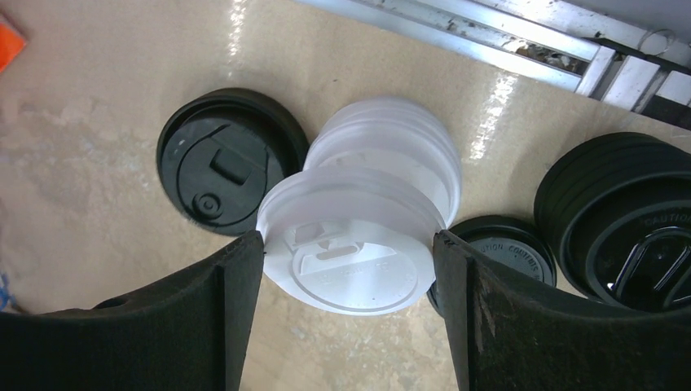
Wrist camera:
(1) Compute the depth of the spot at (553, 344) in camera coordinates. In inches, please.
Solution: 2.4 in.
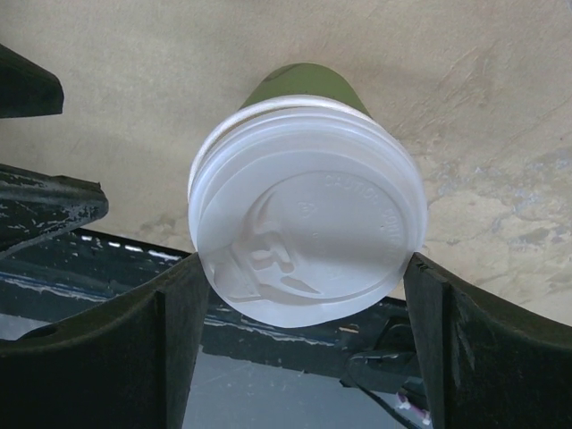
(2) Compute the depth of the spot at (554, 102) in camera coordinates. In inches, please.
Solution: 9.1 in.
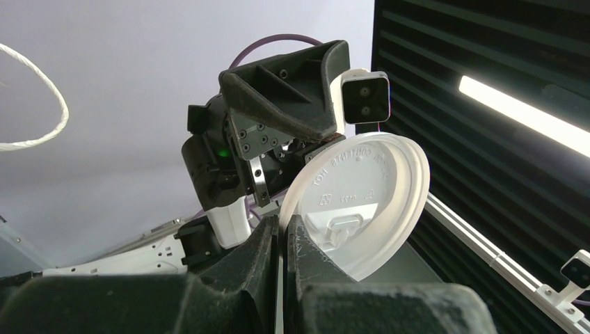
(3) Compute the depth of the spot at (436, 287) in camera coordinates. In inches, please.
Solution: 1.3 in.
